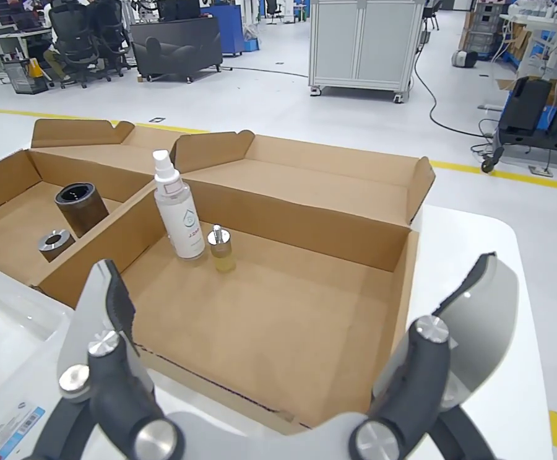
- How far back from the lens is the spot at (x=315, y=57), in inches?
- 115.1 in
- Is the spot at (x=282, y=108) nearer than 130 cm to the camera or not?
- no
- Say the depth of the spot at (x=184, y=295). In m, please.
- 0.341 m
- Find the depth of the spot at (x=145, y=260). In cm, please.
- 38.6 cm
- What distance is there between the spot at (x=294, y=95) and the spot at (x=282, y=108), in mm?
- 471 mm
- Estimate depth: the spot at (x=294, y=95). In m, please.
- 3.154 m
